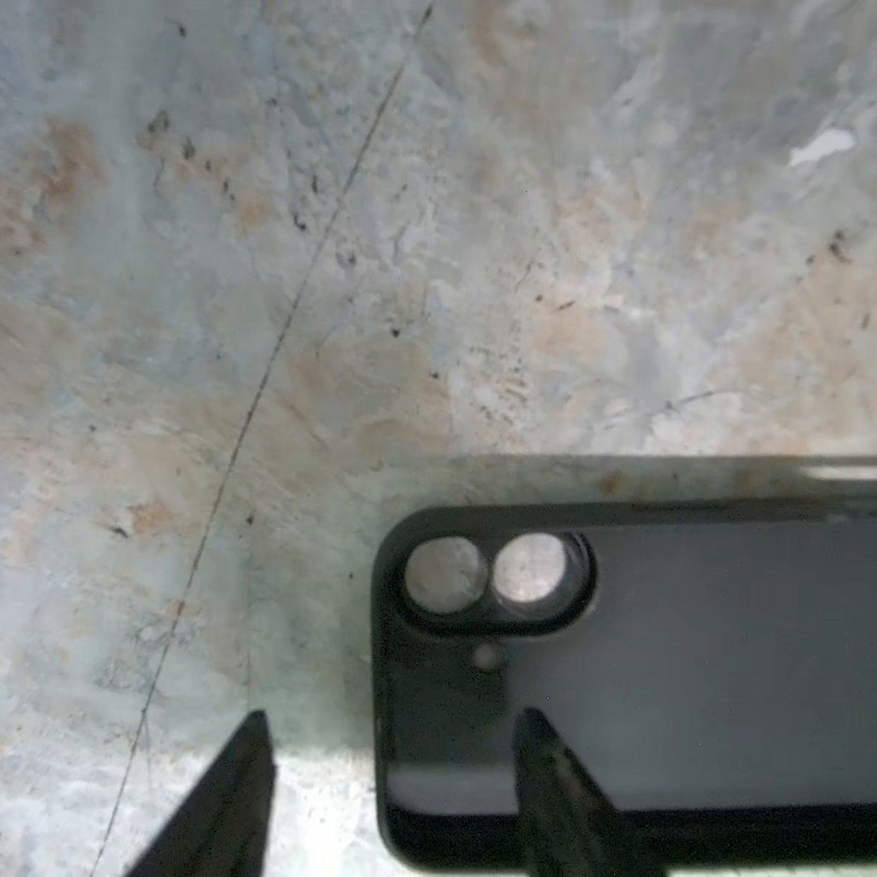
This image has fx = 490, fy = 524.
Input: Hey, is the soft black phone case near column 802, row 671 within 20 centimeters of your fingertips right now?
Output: Yes
